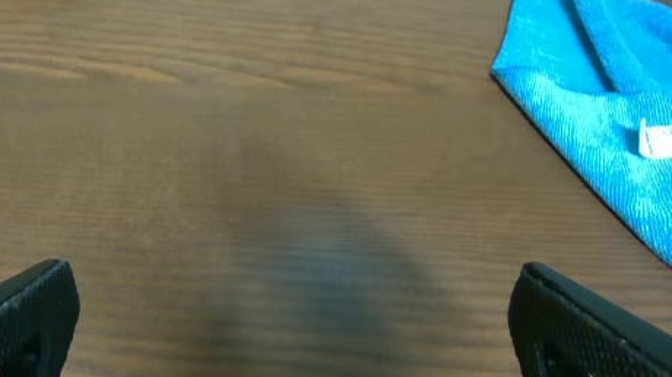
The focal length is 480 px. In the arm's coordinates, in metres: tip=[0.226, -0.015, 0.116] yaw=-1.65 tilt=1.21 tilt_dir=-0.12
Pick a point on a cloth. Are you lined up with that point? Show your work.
Cloth: at (637, 133)
Where the gripper would land if lowered straight down: below the picture
Offset right in the picture ≈ 0.233 m
Offset up in the picture ≈ 0.157 m
Picture right, in the arm's axes = (cos(yaw), sin(yaw)) = (cos(-1.65), sin(-1.65)) = (-0.079, -0.997)
Picture up, in the arm's axes = (-sin(yaw), cos(yaw)) = (0.997, -0.079)
Move = offset right × picture right + offset up × picture up = 0.233 × (-0.079, -0.997) + 0.157 × (0.997, -0.079) = (0.138, -0.245) m
Goal = tip + move = (0.226, -0.015) + (0.138, -0.245) = (0.364, -0.260) m
Length of the move = √(0.138² + (-0.245)²) = 0.281 m
Lined up (within 0.02 m)? 0.281 ≥ 0.02, so no
